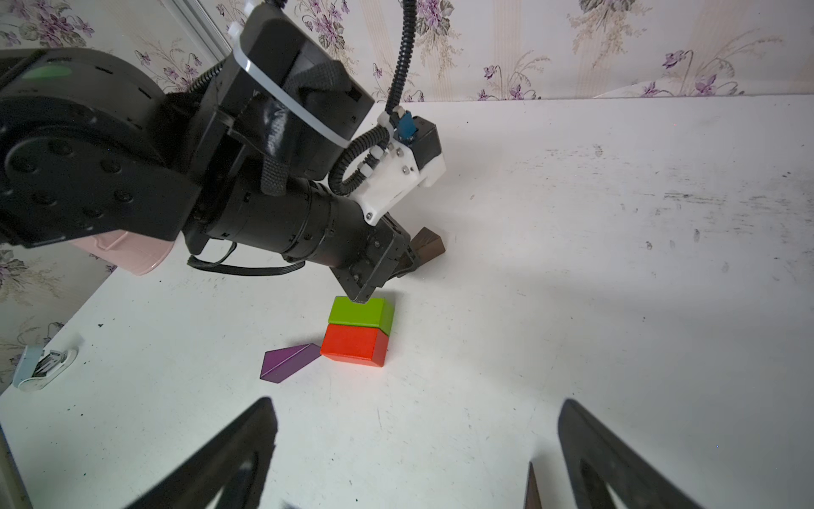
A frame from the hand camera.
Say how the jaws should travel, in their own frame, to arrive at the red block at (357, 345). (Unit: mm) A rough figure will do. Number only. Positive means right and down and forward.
-51, 111, 148
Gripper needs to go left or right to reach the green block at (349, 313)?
left
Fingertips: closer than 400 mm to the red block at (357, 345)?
yes
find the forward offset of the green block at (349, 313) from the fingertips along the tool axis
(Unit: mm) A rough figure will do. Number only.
178
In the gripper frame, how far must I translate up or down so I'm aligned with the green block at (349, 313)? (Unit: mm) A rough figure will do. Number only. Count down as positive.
99
